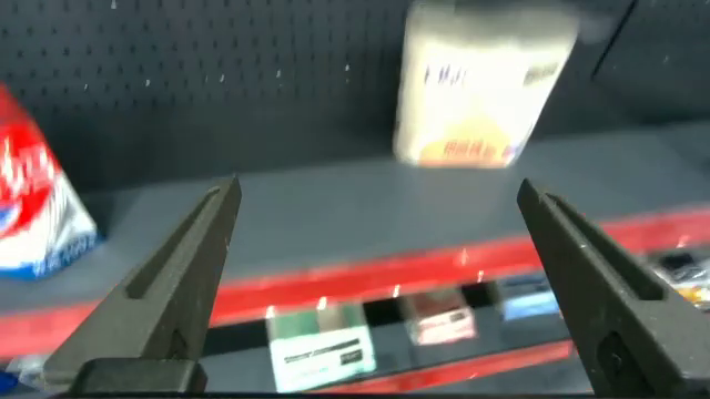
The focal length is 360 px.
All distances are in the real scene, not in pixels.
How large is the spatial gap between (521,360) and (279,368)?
475 millimetres

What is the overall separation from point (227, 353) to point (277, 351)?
0.407 feet

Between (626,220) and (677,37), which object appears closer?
(626,220)

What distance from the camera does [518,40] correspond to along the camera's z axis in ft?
1.047

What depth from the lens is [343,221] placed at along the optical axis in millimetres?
379

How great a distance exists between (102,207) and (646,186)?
618mm

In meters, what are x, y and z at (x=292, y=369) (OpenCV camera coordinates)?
(-0.102, 0.284, 0.621)

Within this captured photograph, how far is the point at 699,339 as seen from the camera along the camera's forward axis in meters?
0.067

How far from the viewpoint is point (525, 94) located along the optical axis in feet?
1.174

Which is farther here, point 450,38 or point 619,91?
point 619,91

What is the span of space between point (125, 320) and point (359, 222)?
312mm

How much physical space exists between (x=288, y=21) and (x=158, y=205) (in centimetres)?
28.0

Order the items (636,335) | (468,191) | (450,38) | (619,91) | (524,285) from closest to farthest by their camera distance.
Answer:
(636,335), (450,38), (468,191), (619,91), (524,285)

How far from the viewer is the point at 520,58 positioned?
1.079 feet

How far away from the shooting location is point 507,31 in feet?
1.048

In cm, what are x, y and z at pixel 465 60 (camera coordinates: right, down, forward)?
(10.5, -13.3, 33.1)

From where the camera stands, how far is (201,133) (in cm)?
47.3

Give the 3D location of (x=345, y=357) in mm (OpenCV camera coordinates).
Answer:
(-11, 271, 640)

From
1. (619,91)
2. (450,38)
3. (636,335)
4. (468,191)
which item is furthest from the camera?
(619,91)

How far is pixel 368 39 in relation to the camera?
498 millimetres

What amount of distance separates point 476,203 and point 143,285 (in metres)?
0.368

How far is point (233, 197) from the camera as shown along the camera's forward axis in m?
0.121

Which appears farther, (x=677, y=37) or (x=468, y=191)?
(x=677, y=37)
